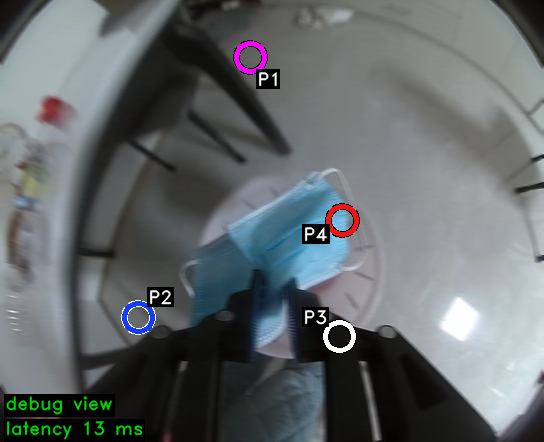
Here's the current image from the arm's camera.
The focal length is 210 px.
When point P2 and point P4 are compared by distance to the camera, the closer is point P4.
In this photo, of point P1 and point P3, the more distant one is point P1.
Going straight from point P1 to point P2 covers 176.2 cm.
